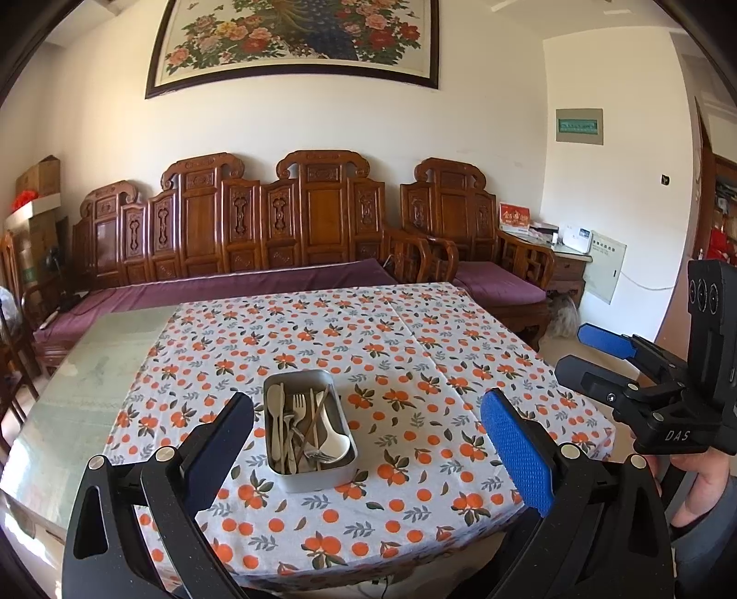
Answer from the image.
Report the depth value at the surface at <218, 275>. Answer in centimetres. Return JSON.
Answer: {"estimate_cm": 135.6}
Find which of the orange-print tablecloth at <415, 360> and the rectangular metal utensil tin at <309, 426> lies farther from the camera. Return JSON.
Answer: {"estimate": "orange-print tablecloth"}
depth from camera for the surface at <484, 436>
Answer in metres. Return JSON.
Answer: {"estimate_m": 0.432}
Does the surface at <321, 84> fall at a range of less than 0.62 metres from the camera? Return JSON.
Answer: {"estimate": false}
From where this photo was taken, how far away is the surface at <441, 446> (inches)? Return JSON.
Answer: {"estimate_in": 16.4}
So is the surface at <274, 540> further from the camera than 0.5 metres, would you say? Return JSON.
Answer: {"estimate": false}
